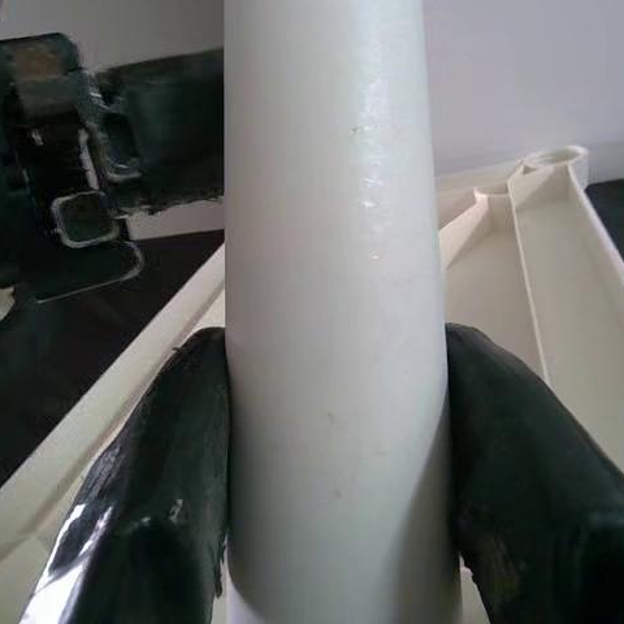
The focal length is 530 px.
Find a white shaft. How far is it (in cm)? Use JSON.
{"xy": [339, 542], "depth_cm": 6.9}
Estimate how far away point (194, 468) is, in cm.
6.2
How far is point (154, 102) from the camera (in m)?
0.09
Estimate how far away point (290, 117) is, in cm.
7.5
